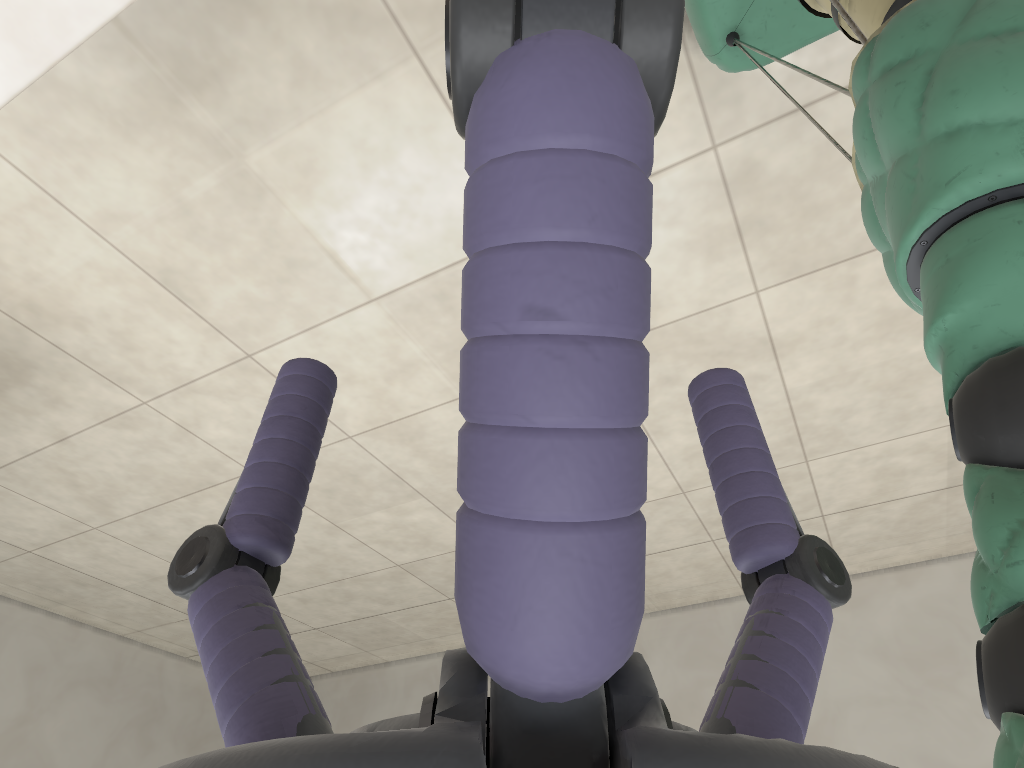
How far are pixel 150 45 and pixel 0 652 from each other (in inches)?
170.38

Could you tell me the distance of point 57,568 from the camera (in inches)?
148.10

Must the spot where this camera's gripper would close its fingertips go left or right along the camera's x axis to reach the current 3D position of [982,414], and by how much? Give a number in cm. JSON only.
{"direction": "right", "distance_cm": 33.1}

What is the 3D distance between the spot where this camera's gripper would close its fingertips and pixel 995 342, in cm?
49.5

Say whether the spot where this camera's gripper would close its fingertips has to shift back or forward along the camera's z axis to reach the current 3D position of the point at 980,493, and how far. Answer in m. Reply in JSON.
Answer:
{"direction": "forward", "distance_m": 0.282}

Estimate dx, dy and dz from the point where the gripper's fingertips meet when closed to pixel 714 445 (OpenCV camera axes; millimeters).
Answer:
(44, 35, 6)

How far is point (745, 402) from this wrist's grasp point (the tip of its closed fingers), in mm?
59

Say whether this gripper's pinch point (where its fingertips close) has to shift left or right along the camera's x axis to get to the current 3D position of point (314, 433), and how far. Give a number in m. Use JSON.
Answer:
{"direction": "left", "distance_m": 0.045}

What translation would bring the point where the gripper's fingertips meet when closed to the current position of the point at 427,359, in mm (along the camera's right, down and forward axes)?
(-331, -75, 2239)

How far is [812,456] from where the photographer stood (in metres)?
2.886

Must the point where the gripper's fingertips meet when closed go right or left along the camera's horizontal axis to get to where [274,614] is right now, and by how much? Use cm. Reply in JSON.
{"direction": "left", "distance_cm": 4.3}

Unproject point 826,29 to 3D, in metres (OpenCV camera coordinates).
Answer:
(0.680, -0.766, 1.311)

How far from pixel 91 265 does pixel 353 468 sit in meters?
1.377

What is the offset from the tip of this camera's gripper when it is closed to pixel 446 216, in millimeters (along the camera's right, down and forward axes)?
(-205, -499, 1755)

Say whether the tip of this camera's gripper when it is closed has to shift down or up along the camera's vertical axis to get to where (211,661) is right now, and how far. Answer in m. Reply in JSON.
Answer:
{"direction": "down", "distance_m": 0.066}

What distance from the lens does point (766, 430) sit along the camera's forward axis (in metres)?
2.729

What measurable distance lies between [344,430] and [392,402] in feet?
1.023

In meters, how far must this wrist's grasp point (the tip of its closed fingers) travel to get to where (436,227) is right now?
1.862

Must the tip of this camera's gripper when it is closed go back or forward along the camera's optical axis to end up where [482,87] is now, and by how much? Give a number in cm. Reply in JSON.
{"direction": "back", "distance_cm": 8.7}

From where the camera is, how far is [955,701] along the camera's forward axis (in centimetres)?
329.6
